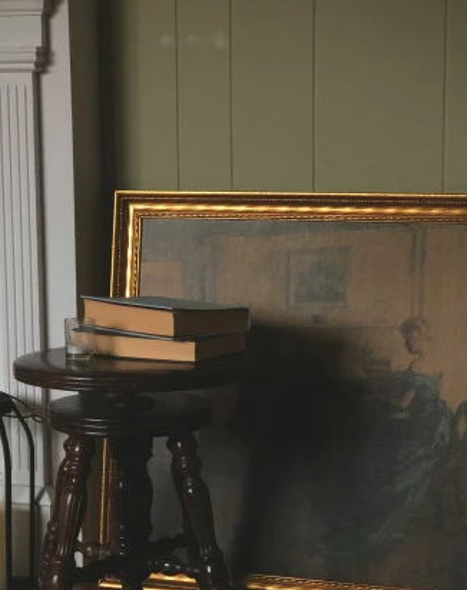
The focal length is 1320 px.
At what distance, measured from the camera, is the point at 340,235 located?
3.47 meters

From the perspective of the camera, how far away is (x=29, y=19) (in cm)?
355

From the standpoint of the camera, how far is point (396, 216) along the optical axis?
341 centimetres

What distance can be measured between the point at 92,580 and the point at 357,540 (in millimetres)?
705

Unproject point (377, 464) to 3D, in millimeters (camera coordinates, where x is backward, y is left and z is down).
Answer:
(-3426, -377, 444)

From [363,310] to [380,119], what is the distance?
0.50 m

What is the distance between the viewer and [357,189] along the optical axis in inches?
138

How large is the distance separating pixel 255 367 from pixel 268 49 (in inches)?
33.4

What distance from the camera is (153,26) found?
3.65 meters

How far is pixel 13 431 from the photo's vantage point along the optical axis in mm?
3667

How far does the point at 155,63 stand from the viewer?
366 centimetres

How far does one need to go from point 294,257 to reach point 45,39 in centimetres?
88

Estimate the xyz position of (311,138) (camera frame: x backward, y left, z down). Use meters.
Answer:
(-3.53, -0.21, -0.42)

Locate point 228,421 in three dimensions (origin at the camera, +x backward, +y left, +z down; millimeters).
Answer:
(-3561, 14, 344)

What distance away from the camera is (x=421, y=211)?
11.1ft

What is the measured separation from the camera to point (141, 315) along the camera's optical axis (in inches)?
120

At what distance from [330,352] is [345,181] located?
18.0 inches

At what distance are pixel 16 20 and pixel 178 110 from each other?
494mm
